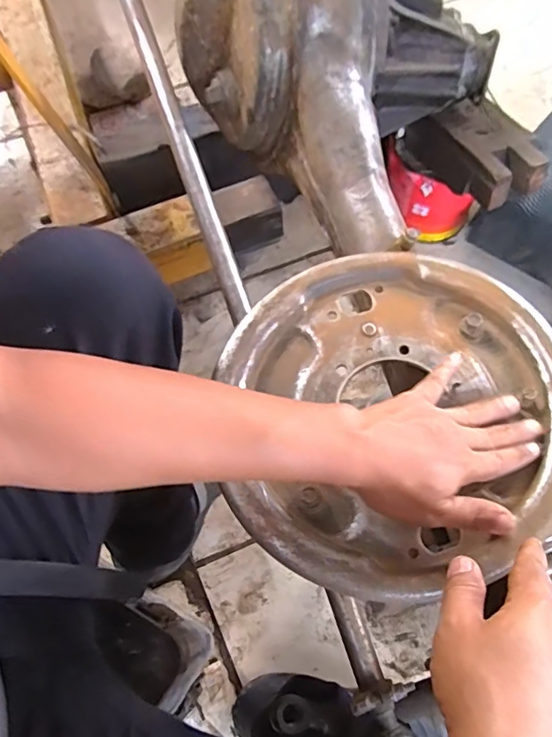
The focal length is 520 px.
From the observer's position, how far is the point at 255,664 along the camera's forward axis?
0.656 metres

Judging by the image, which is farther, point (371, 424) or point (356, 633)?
point (356, 633)

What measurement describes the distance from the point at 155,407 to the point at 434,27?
1.960 feet

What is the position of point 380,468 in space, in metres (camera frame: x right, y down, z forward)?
(0.070, 0.069, 0.328)

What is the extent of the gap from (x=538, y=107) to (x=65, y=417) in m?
1.035

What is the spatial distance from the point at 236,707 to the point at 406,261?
559 millimetres

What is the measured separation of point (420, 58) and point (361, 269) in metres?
0.330

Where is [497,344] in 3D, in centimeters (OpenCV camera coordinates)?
(19.6, -1.5, 45.1)

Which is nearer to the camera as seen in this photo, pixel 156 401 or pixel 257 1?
pixel 156 401

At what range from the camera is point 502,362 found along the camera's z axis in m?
0.440

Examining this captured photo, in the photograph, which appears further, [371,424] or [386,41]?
[386,41]

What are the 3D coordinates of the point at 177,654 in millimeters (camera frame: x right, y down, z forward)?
(-97, 287, 486)

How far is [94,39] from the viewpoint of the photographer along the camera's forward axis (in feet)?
3.496

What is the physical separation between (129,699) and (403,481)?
0.251m

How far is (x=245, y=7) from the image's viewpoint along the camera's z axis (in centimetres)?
57.4

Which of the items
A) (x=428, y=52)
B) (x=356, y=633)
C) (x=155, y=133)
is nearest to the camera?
(x=356, y=633)

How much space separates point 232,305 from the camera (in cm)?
49.8

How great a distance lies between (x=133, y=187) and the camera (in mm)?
817

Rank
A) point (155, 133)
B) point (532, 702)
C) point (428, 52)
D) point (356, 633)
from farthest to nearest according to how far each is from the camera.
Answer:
point (155, 133) > point (428, 52) > point (356, 633) > point (532, 702)

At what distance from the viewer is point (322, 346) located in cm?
46.5

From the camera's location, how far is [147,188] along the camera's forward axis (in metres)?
0.818

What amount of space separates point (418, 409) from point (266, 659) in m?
0.485

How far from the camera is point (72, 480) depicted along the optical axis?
308 millimetres
